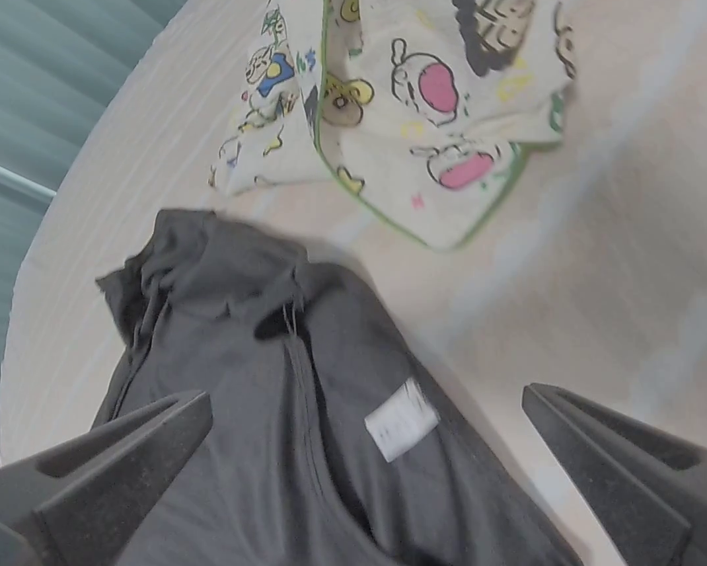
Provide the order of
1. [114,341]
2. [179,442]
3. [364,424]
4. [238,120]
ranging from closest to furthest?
[179,442] < [364,424] < [238,120] < [114,341]

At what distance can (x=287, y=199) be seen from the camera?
22.1 centimetres

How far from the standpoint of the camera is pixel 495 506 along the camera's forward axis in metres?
0.119

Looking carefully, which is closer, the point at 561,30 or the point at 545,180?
the point at 561,30

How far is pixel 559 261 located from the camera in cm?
12.8

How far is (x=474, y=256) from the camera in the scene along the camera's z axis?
148 mm

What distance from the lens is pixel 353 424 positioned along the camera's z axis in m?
0.160

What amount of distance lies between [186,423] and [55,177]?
5.447 ft

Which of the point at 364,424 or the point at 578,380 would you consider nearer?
the point at 578,380

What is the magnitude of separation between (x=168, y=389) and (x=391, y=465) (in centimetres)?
18.7

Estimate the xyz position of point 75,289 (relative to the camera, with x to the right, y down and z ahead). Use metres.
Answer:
(-0.440, 0.027, 0.458)

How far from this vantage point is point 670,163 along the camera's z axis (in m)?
0.105

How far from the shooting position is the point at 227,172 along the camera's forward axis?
24.2cm

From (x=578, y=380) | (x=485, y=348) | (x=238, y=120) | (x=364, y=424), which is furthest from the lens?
(x=238, y=120)

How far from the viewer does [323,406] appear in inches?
6.67

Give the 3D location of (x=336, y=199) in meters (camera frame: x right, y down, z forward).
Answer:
(-0.010, -0.049, 0.198)

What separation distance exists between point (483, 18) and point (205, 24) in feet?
2.008

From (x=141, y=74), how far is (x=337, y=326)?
0.888 m

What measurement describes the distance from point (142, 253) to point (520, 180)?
0.318 meters

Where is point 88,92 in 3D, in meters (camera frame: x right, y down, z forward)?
(-1.021, -0.679, 0.966)

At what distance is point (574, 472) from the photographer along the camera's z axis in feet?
0.234

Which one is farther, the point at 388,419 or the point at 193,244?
the point at 193,244

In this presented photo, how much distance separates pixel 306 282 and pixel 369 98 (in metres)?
0.100
